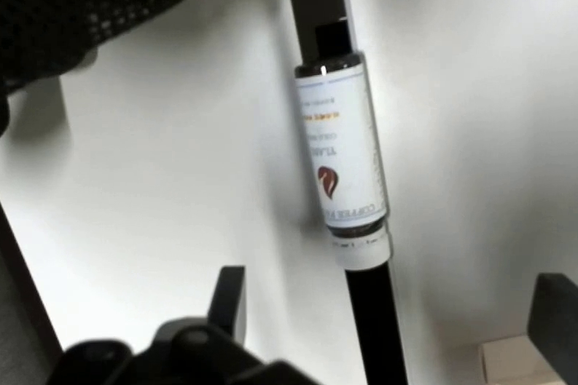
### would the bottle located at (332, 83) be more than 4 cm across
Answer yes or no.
no

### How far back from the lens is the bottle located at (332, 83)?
18.1 cm

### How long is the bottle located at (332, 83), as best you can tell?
9.2 cm

